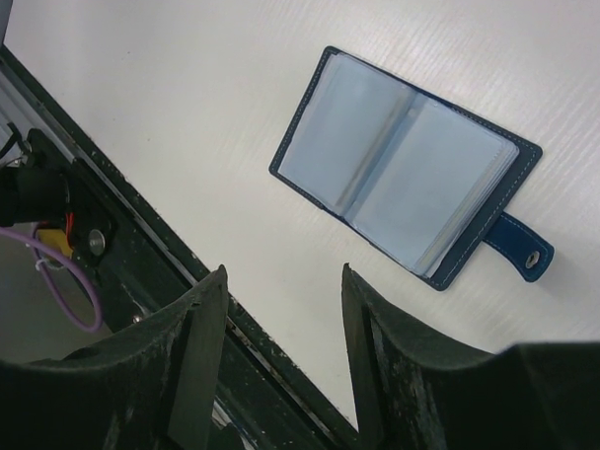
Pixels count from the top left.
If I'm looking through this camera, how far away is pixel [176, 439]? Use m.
Close to 0.086 meters.

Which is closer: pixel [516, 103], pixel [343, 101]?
Pixel [516, 103], by the look of it.

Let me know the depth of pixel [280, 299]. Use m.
Estimated at 0.318 meters.

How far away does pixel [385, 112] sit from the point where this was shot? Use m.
That's 0.252 meters.

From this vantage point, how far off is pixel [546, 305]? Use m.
Looks like 0.223 meters.

